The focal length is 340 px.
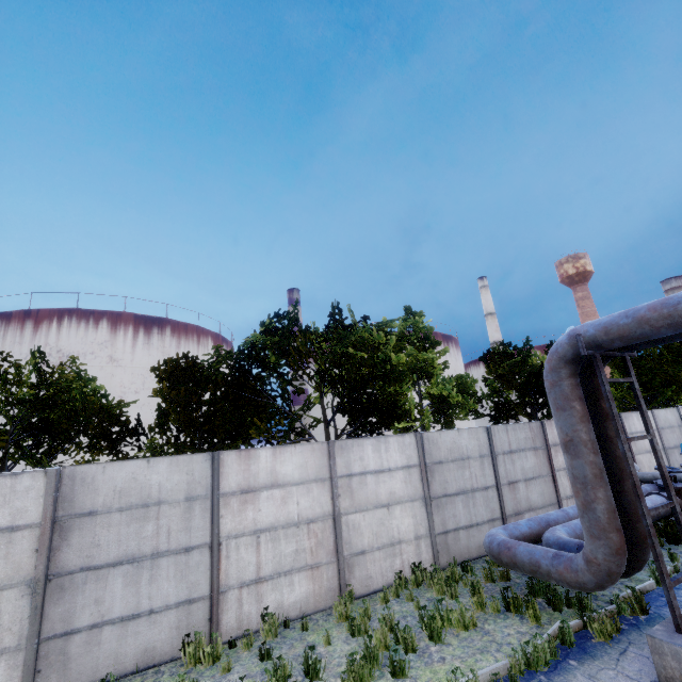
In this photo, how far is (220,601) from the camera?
7.08 metres

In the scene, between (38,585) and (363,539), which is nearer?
(38,585)

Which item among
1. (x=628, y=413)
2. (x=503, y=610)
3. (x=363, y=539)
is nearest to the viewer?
(x=503, y=610)

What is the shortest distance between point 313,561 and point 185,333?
236ft

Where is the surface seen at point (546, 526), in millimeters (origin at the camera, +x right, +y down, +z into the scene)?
(5311, 4814, 8828)

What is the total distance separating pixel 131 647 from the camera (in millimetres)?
6297

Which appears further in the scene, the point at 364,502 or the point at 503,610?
the point at 364,502

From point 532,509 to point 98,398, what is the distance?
657 inches

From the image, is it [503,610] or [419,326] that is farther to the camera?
[419,326]

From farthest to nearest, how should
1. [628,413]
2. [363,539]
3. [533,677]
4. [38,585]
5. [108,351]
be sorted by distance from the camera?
[108,351], [628,413], [363,539], [38,585], [533,677]

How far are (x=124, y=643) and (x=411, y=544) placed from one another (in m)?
6.65

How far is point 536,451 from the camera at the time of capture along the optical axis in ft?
40.4

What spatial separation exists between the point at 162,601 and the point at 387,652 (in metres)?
4.39

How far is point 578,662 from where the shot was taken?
5430 mm

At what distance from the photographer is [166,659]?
21.2ft

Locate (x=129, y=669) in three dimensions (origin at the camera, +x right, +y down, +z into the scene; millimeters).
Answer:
(-3845, 5976, 6199)

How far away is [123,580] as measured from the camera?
6516mm

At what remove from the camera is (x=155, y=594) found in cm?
666

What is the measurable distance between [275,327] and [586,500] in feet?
35.9

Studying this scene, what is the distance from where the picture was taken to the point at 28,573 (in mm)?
5902

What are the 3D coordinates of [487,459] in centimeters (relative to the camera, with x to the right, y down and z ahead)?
(481, 390, 1120)

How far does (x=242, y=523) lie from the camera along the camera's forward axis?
302 inches

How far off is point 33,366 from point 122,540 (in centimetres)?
772
